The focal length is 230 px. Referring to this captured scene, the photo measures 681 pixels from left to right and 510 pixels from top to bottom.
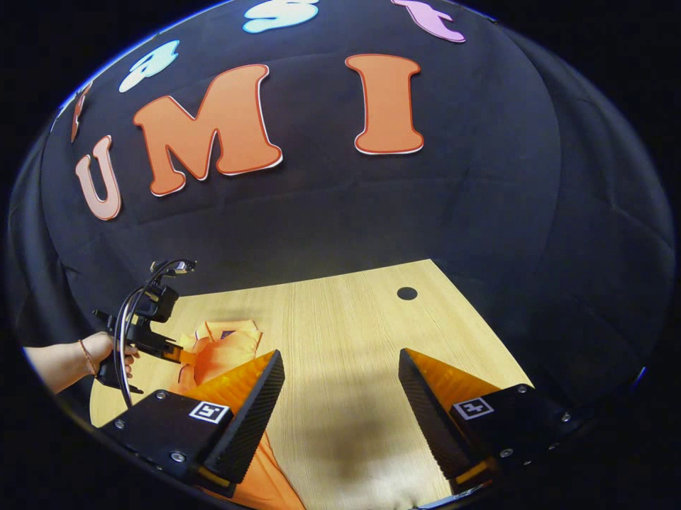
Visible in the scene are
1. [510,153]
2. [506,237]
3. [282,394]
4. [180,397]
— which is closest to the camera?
[180,397]

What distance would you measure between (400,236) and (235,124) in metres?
0.516

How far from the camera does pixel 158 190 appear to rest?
0.416 meters

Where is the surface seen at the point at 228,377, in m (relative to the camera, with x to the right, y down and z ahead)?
(-0.062, 0.077, 0.098)

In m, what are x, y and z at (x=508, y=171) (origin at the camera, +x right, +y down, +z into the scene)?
(0.469, -0.266, 0.463)

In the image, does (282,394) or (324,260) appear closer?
(282,394)

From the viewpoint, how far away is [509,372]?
0.906ft

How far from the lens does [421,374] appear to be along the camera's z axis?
0.104 m

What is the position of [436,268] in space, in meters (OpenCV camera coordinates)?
(0.286, 0.045, 0.634)

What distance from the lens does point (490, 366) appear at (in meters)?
0.305

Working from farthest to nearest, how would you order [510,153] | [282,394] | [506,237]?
[506,237] > [510,153] > [282,394]

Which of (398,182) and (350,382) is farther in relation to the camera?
(398,182)

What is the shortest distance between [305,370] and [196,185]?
0.519 metres

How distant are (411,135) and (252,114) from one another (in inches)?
13.20

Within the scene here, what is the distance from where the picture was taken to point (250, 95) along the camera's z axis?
0.320 m

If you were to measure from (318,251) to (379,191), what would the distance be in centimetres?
24.5

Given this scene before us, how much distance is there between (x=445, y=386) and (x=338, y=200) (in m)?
0.484

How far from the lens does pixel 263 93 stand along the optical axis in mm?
322

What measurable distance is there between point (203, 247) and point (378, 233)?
0.486 meters

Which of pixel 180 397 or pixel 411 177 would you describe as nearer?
pixel 180 397

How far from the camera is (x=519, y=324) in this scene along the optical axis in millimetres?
536

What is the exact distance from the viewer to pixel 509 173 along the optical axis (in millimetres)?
466

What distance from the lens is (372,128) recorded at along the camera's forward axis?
399 mm
